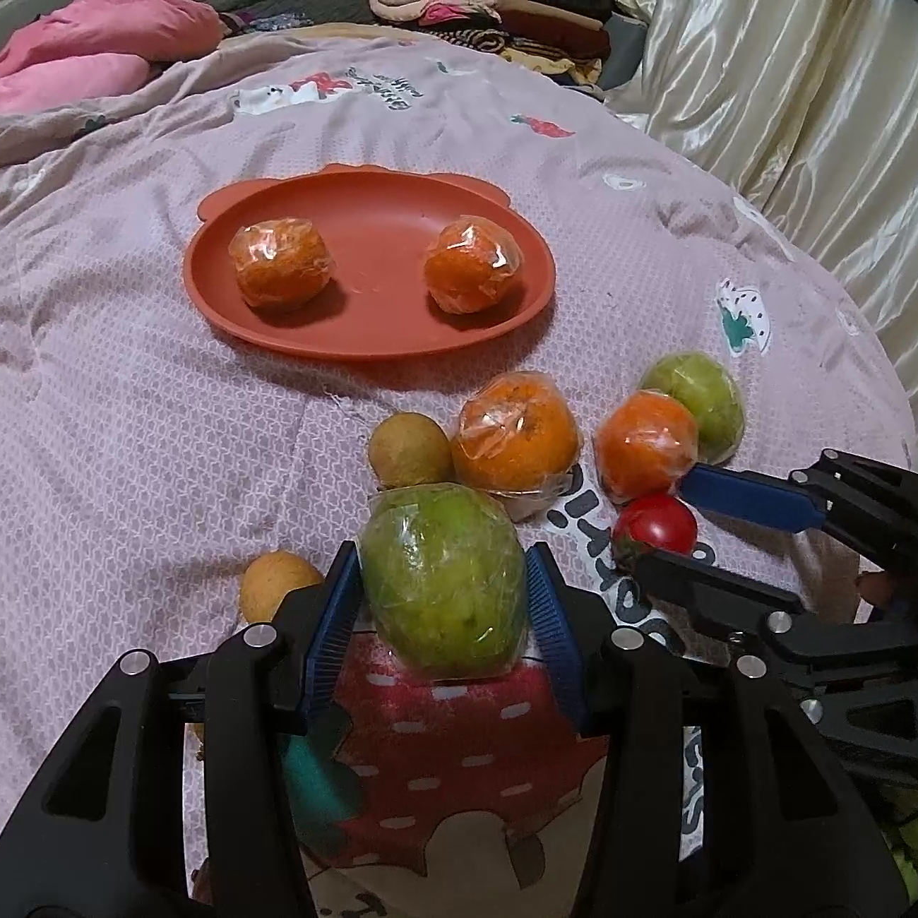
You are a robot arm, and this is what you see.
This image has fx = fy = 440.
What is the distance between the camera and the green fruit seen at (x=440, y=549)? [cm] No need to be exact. 10 cm
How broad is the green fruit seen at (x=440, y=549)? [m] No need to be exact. 0.04 m
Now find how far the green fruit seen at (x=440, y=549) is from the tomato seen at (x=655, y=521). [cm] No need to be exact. 8 cm
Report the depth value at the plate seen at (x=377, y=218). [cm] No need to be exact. 20 cm
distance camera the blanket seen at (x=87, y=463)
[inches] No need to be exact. 4 in
